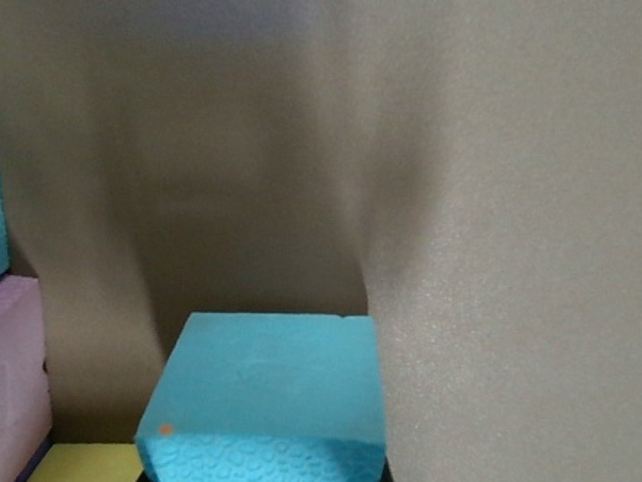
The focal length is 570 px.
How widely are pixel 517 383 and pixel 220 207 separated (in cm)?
11.6

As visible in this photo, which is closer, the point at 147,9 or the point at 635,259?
the point at 147,9

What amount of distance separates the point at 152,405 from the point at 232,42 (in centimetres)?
9.8

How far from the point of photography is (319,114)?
0.163 m

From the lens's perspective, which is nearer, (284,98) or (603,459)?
(284,98)

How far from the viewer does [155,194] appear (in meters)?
0.172

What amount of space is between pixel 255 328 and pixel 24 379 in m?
0.082

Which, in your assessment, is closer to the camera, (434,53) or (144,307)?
(434,53)

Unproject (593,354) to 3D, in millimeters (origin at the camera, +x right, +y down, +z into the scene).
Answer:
(91, 38, 188)

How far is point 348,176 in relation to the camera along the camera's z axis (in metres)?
0.169

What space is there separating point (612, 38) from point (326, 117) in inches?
3.09

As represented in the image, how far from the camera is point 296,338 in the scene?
15.6 cm

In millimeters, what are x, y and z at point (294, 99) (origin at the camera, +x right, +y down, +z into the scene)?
(-7, -39, 162)

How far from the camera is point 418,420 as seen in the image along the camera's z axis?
0.198 metres

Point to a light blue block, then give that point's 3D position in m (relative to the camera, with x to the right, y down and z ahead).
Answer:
(265, 476), at (-0.013, 0.054, 0.124)

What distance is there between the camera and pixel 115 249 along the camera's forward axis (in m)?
0.179

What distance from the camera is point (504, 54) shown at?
0.517ft

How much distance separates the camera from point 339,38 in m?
0.157
